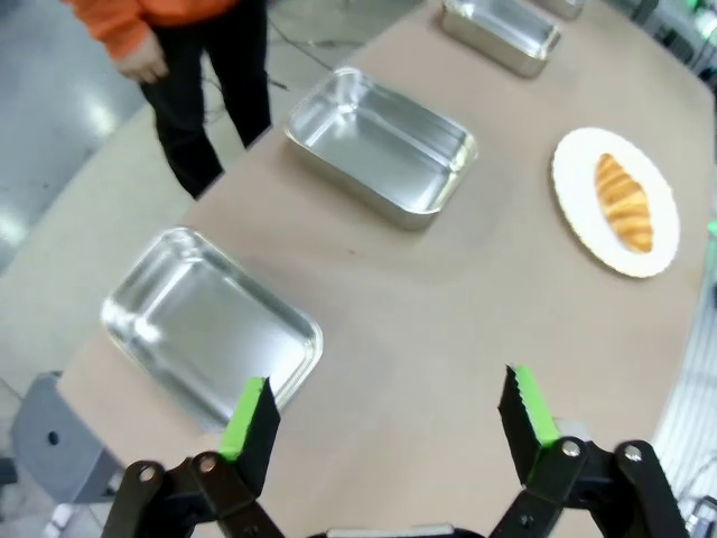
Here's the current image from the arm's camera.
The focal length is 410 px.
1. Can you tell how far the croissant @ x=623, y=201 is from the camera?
about 42.8 cm
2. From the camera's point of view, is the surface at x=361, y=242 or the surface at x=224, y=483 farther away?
the surface at x=361, y=242
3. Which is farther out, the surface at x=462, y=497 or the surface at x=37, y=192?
the surface at x=37, y=192
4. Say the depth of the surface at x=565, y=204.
about 44.5 cm
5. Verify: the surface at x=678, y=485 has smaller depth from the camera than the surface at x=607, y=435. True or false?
false
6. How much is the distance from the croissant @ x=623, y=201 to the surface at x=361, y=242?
about 33.4 cm
